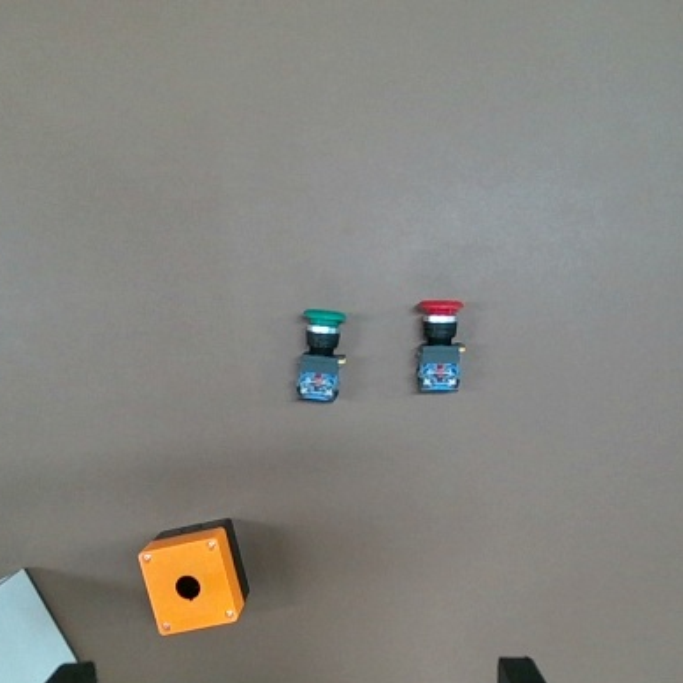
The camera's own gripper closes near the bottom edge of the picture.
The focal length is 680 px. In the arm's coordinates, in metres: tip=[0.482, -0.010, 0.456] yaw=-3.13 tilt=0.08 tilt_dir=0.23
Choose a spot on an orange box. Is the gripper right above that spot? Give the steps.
Orange box: at (192, 569)
Spot straight below the gripper: (363, 422)
Offset right in the picture ≈ -0.146 m
Offset up in the picture ≈ -0.120 m
Picture right, in the arm's axes = (cos(yaw), sin(yaw)) = (cos(-3.13), sin(-3.13)) = (-1.000, -0.012)
Picture up, in the arm's axes = (-sin(yaw), cos(yaw)) = (0.012, -1.000)
Move = offset right × picture right + offset up × picture up = -0.146 × (-1.000, -0.012) + (-0.120) × (0.012, -1.000) = (0.145, 0.122) m
Goal = tip + move = (0.482, -0.010) + (0.145, 0.122) = (0.627, 0.112) m
Distance to move = √(0.145² + 0.122²) = 0.189 m
Lined up (within 0.02 m)? 0.189 ≥ 0.02, so no
